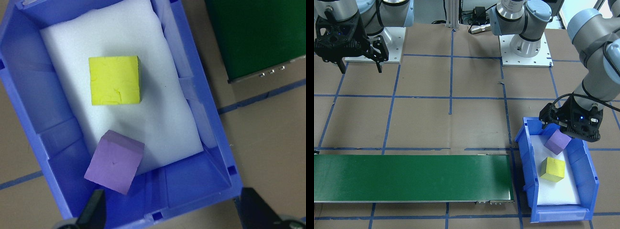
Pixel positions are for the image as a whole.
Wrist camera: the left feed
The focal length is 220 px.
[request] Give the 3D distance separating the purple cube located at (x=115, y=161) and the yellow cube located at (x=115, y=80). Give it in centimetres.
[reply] 10.4 centimetres
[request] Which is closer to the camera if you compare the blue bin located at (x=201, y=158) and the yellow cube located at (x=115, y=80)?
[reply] the yellow cube
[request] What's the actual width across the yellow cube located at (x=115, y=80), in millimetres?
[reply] 62 millimetres
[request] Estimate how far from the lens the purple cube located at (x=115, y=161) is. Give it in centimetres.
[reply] 28.5 centimetres
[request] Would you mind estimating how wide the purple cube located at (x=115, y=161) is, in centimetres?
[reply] 5.9 centimetres
